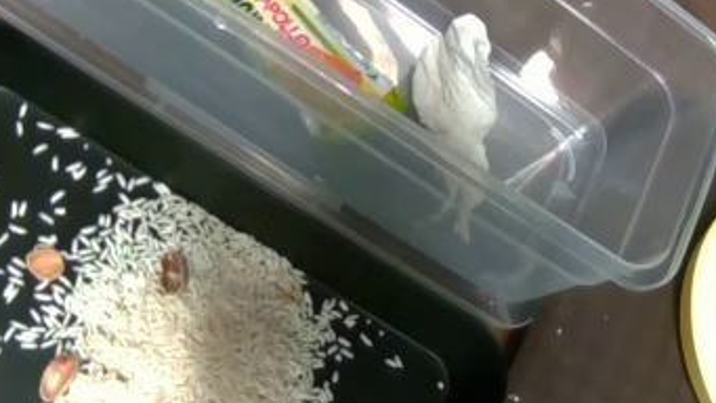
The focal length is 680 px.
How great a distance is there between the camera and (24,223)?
288 millimetres

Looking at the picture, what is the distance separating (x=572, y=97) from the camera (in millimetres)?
371

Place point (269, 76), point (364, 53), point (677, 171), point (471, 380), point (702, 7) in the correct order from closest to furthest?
1. point (269, 76)
2. point (677, 171)
3. point (471, 380)
4. point (364, 53)
5. point (702, 7)

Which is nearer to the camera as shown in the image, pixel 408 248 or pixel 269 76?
pixel 269 76

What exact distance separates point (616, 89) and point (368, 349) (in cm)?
18.3

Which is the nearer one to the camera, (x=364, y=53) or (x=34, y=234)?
(x=34, y=234)

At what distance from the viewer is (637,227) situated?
27.9 centimetres

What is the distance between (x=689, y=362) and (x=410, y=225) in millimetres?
179

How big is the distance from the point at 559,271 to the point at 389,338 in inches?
3.47

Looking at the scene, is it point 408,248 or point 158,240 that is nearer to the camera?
point 158,240

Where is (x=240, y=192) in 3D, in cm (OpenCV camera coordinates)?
(-5.1, -0.4, 30.5)

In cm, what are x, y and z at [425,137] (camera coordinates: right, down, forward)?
(2.4, -2.2, 23.8)

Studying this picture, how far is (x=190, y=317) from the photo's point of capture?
292mm

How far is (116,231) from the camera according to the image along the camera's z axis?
29.6 centimetres

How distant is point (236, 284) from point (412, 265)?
0.269 feet

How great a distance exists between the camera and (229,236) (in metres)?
0.308

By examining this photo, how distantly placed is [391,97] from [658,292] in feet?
0.598

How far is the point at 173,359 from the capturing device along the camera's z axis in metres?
0.285

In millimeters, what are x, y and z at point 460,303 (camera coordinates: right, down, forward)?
(50, 49, 323)

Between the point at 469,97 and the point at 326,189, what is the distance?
0.264 feet

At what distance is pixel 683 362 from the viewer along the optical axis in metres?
0.354

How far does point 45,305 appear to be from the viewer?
0.279 m

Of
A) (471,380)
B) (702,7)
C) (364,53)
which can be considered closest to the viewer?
(471,380)
